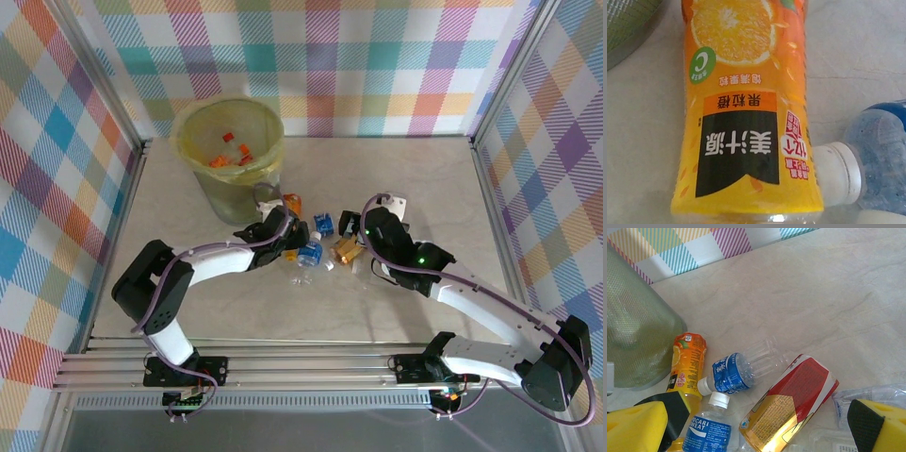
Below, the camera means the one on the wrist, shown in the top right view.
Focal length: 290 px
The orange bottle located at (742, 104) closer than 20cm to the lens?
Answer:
Yes
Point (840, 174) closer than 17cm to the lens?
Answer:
Yes
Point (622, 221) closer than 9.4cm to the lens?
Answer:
No
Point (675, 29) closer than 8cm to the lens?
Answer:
No
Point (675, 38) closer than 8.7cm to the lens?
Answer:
No
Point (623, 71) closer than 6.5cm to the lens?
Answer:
No
